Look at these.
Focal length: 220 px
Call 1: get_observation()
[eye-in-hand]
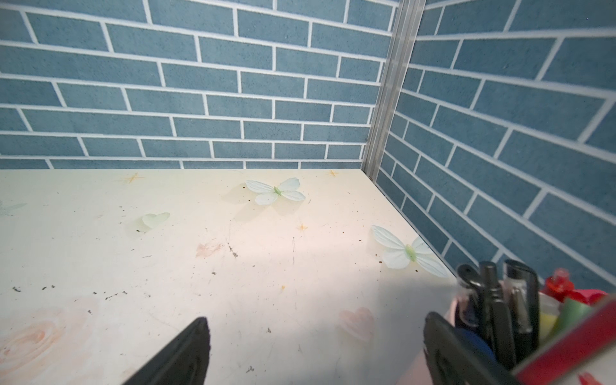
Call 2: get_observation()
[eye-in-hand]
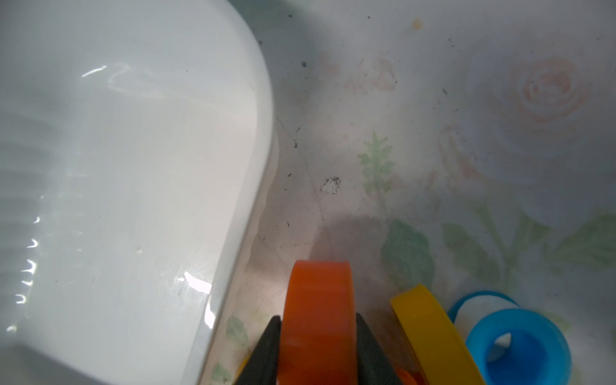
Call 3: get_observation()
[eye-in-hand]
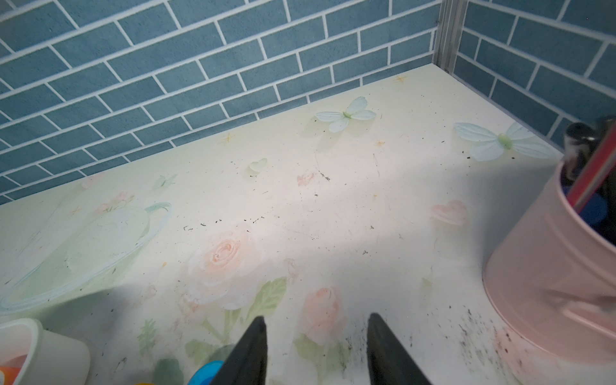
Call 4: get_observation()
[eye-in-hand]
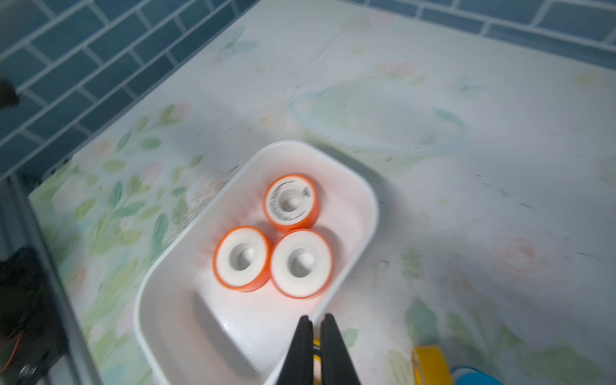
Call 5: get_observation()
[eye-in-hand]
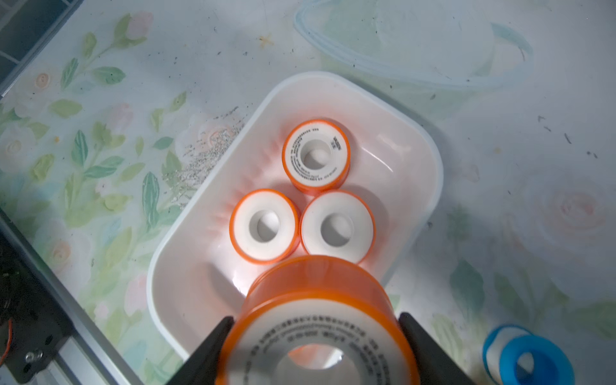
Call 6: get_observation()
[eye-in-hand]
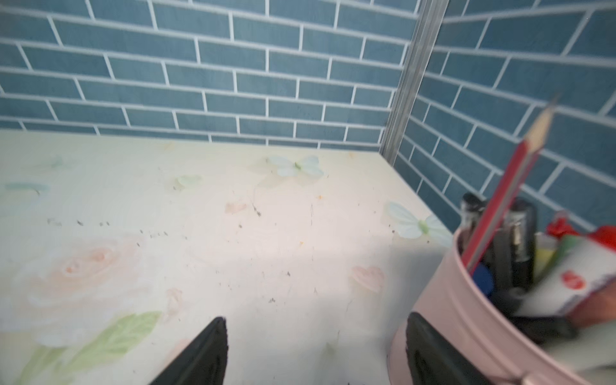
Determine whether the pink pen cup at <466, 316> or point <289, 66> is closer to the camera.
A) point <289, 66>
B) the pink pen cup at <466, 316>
B
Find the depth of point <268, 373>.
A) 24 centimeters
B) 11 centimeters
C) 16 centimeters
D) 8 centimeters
C
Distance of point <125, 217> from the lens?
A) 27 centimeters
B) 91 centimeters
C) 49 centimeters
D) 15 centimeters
A
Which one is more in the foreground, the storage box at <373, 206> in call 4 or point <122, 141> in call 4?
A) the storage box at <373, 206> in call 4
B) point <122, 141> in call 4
A
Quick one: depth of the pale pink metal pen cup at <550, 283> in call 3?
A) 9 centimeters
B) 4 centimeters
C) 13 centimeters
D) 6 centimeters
C
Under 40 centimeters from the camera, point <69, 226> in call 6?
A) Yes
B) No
A
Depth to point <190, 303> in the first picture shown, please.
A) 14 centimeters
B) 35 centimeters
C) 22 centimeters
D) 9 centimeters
C
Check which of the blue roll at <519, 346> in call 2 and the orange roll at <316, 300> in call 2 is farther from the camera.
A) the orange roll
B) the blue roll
B
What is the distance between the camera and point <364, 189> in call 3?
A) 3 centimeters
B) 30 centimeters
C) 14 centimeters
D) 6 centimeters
B
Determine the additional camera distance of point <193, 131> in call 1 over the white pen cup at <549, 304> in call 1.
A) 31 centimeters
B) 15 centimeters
A
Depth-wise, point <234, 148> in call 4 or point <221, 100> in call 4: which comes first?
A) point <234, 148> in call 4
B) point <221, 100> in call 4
A
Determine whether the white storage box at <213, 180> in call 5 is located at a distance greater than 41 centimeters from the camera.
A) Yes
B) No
B
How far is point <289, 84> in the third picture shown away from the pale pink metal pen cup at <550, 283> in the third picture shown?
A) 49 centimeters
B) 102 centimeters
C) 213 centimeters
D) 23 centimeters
A
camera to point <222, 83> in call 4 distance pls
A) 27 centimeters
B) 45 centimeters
B
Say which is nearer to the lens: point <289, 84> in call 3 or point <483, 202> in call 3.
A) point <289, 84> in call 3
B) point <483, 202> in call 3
B
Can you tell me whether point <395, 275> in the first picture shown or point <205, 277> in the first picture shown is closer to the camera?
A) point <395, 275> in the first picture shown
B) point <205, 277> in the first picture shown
B
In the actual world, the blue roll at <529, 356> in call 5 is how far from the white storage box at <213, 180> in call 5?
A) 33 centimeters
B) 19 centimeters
A
